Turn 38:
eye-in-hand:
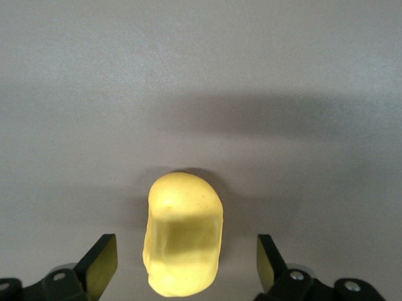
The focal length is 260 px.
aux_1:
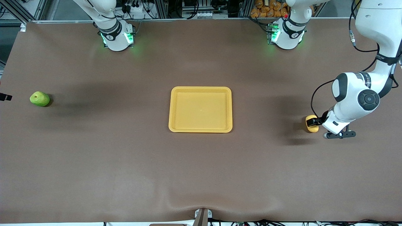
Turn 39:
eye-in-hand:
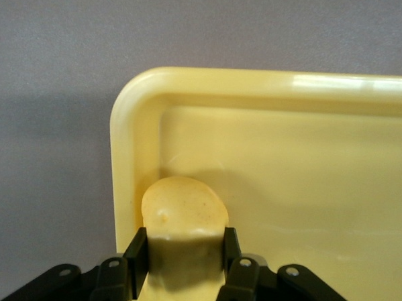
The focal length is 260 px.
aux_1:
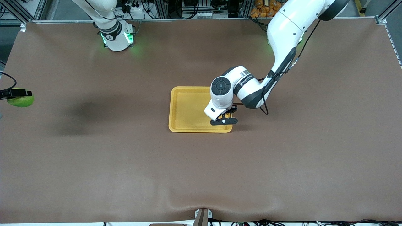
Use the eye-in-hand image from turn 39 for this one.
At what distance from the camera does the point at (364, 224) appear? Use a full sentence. The range from the camera to the point at (364, 224) is 0.190 m.
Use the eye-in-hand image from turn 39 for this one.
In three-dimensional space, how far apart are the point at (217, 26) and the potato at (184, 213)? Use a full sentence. The point at (217, 26) and the potato at (184, 213) are 0.119 m apart.
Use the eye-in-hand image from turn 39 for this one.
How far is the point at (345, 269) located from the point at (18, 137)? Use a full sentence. The point at (345, 269) and the point at (18, 137) sit about 0.276 m from each other.
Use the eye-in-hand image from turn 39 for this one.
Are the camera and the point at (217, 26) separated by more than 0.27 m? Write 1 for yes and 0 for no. 0
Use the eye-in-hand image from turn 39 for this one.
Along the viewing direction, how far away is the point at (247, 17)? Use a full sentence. The picture puts the point at (247, 17) at a depth of 0.166 m.
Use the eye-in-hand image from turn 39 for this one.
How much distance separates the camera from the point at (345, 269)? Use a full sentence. The point at (345, 269) lies at roughly 0.199 m from the camera.
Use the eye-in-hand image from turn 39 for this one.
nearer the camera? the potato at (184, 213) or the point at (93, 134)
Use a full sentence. The potato at (184, 213) and the point at (93, 134) differ in depth, and the closer of them is the potato at (184, 213).
